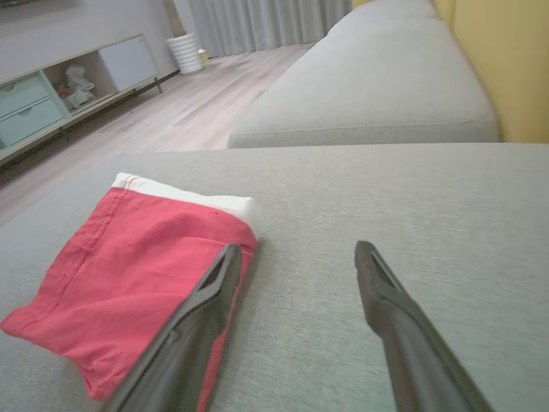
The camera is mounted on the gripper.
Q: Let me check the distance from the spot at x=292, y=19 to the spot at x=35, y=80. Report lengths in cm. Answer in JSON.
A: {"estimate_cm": 271.7}
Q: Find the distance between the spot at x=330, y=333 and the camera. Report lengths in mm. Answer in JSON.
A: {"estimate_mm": 180}
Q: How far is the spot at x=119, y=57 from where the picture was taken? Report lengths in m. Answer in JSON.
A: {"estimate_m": 2.449}
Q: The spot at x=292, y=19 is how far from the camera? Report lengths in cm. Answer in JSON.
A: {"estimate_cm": 345.6}
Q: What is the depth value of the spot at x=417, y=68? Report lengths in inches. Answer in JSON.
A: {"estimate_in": 26.0}
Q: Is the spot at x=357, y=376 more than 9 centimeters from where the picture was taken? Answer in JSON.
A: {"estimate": true}
